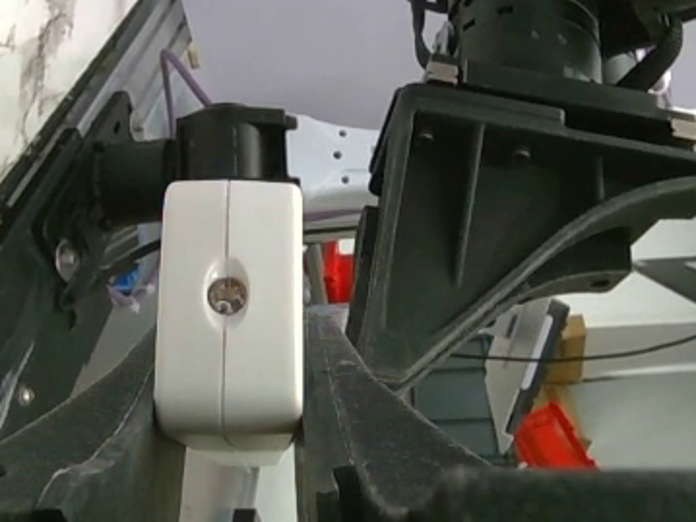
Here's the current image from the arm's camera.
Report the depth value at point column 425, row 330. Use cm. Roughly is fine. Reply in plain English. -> Relative to the camera, point column 425, row 330 sits at a depth of 22cm.
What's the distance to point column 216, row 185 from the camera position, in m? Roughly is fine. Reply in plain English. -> From the lens, point column 216, row 185 is about 0.10m away.
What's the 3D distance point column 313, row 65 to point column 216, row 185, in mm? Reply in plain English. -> The vector from point column 313, row 65 to point column 216, row 185 has a length of 747mm.
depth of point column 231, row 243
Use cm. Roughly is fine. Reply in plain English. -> Point column 231, row 243 sits 10cm from the camera.
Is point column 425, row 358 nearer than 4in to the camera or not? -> No
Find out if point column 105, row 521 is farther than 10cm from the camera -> No
